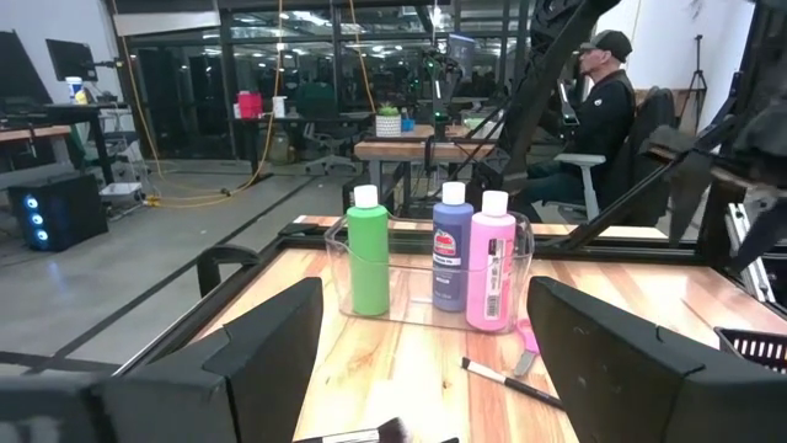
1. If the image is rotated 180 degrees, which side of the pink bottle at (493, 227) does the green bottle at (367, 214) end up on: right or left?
right
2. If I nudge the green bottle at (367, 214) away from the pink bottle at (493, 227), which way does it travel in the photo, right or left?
left
